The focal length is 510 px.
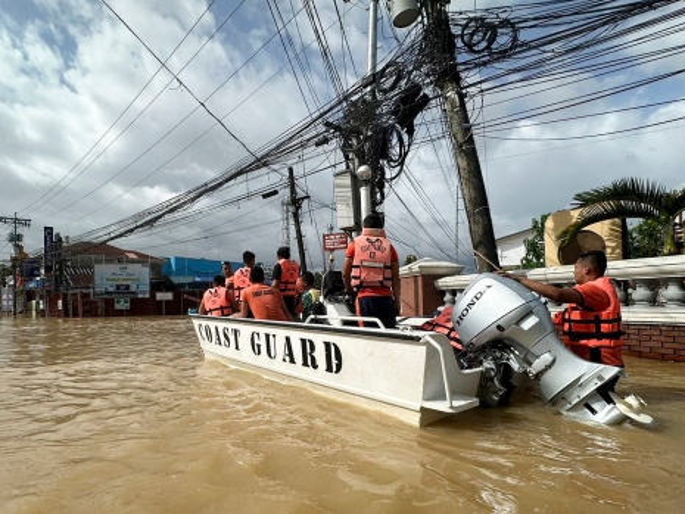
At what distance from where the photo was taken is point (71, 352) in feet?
32.9

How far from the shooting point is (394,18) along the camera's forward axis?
8.62 m

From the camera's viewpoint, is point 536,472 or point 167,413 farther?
point 167,413

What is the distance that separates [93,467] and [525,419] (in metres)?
2.91

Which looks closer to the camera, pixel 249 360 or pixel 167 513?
pixel 167 513

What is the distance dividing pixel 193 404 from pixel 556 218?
12381 millimetres

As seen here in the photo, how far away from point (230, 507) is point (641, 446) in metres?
2.40

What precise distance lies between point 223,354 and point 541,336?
14.8 feet

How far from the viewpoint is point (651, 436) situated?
10.7 ft

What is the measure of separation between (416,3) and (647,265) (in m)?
5.46

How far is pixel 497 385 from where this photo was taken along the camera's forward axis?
3854 millimetres

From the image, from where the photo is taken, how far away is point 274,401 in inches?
179

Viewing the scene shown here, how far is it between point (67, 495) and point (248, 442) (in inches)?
44.5

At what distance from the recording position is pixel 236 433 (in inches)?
139

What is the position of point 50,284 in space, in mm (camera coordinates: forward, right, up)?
(35728, -21258, -2046)

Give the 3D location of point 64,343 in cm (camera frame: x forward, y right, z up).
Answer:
(1246, -707, -221)

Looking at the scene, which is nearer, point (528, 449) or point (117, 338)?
point (528, 449)

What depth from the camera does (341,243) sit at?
10795mm

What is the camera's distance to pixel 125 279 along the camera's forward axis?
33.0 metres

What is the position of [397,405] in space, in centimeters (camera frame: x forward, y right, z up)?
(366, 39, -107)

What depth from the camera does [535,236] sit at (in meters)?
23.2

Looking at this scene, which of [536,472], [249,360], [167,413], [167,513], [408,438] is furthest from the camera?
[249,360]

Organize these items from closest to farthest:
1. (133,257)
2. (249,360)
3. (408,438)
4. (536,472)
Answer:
(536,472), (408,438), (249,360), (133,257)
